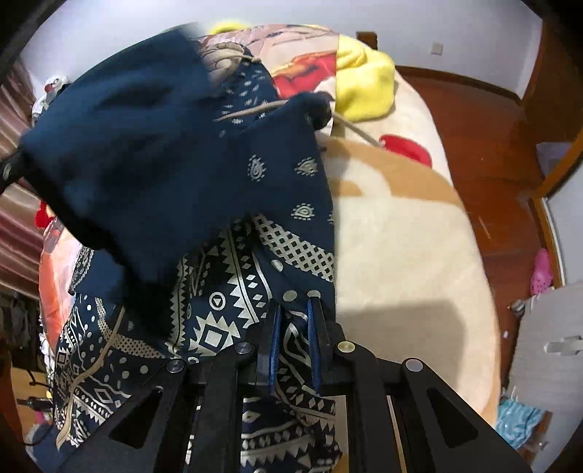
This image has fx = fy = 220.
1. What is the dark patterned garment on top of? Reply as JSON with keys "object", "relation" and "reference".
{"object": "dark patterned garment", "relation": "on", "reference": "bed"}
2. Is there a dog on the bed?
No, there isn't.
3. Give me the range from the camera to the point at <383, 171>. Report lengths in inches.
5.9
4. What's the depth to the point at <245, 193>, in inches?
4.5
5. Give the depth of the point at <404, 293> relative to the camera. Report lengths in inches.
4.8
6. distance camera the point at <170, 307>
Report lengths in inches.
5.2
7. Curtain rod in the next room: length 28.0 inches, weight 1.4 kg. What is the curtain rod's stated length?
The curtain rod's stated length is 28.0 inches.
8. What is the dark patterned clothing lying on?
It is lying on a bed with a colourful printed sheet.
